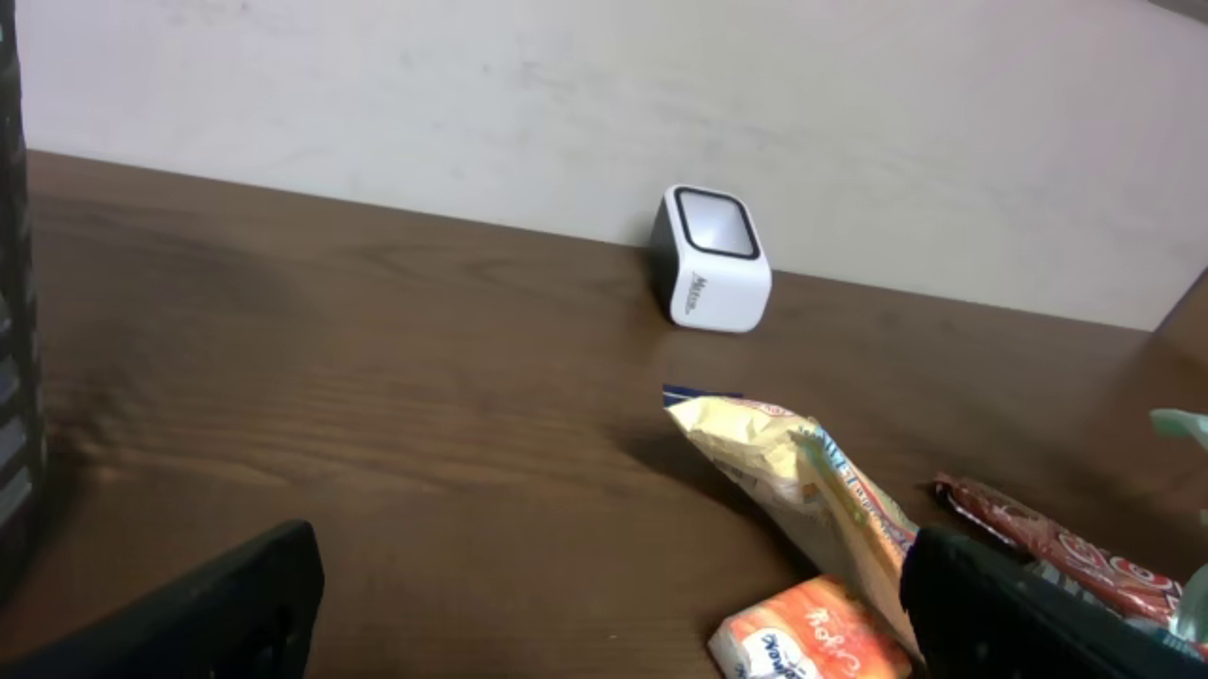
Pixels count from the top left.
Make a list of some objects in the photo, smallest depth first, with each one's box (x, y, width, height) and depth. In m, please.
1. black mesh container: [0, 0, 47, 588]; 0.201 m
2. orange snack packet: [710, 575, 202, 104]; 0.269 m
3. red candy wrapper: [936, 473, 246, 155]; 0.360 m
4. white square speaker: [649, 185, 123, 147]; 0.501 m

